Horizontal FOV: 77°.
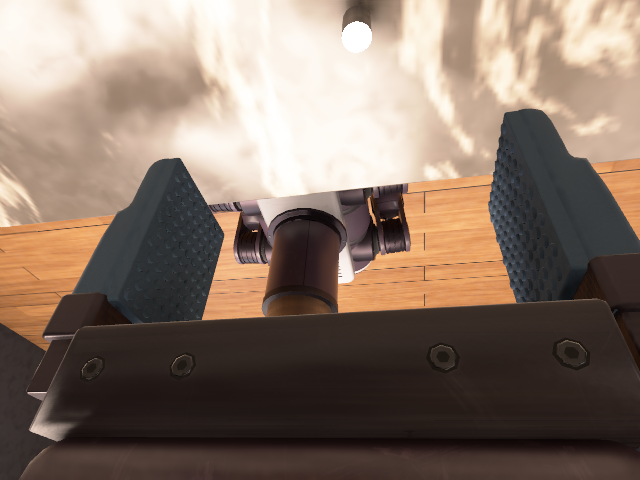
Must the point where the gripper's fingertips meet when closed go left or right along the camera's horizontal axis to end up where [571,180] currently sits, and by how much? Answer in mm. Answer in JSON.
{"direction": "right", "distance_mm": 48}

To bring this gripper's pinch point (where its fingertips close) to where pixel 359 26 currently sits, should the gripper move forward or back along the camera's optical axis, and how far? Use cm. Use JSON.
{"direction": "forward", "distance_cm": 7.9}

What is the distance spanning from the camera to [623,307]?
6.6cm

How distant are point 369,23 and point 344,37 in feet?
0.05

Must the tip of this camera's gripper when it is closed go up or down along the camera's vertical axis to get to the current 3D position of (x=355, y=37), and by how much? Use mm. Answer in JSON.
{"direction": "up", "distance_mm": 90}

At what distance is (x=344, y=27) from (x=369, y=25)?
13 millimetres

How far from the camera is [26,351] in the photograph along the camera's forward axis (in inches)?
117.31

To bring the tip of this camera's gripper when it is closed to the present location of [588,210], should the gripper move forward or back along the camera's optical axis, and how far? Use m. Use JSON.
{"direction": "back", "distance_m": 0.050}

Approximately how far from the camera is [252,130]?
28.8 centimetres

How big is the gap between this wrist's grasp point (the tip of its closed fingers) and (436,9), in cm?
15.4

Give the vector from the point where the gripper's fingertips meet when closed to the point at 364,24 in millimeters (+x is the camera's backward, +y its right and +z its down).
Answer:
(-78, 17, -94)

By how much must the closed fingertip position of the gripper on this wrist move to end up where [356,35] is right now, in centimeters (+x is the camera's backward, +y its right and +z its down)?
(-8.3, 1.3, -9.1)

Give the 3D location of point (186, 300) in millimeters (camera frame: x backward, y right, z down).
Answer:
(-120, -40, 18)

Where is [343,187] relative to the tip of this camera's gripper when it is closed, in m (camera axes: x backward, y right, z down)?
(-0.195, 0.013, -0.024)

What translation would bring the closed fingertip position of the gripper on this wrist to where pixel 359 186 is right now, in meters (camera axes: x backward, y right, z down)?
(-0.193, 0.025, -0.025)

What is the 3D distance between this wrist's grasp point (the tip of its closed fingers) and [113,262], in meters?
0.07

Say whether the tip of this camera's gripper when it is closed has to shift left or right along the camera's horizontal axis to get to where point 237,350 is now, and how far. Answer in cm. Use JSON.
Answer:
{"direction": "left", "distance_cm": 2.1}

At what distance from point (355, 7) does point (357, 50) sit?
0.02 metres

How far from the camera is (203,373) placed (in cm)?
6.7

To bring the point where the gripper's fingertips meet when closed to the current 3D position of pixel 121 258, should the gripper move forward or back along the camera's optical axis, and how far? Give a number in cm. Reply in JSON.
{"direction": "back", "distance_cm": 3.1}
